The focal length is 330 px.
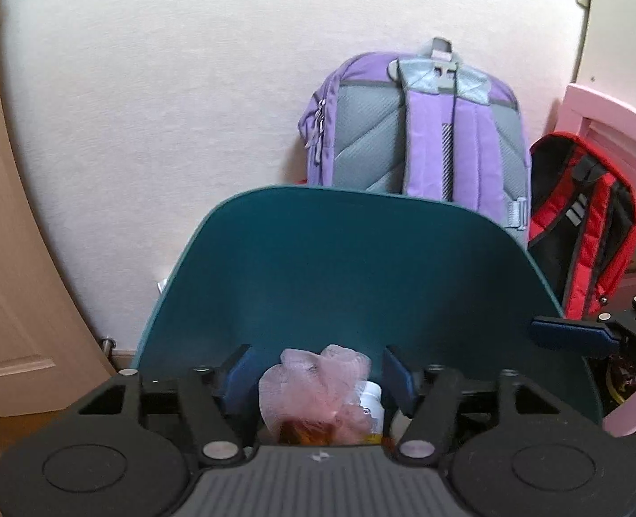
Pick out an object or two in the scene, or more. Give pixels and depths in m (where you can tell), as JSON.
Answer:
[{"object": "dark teal trash bin", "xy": [359, 260], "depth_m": 0.276}, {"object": "pink mesh puff", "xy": [323, 385]}]

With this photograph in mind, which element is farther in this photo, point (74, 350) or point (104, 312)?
point (104, 312)

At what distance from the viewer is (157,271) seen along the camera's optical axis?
0.597 m

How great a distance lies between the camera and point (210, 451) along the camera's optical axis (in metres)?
0.057

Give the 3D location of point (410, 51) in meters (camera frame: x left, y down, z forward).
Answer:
(-0.133, -0.301, 0.407)

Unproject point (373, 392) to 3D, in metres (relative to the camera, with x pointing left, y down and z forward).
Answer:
(-0.065, 0.156, 0.366)

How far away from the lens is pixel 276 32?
37.4 centimetres

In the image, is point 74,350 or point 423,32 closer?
point 423,32

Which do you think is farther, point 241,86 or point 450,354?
point 241,86

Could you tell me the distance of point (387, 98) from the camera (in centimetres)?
35.6

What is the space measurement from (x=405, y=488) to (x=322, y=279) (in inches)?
9.49

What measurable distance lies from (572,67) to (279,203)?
0.622 m

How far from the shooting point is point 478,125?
36.2cm

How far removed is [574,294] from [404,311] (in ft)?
1.033

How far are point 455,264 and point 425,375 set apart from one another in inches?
7.19

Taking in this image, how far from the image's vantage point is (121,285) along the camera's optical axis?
603 mm

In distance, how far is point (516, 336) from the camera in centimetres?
19.7

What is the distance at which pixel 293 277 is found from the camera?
28.1 cm
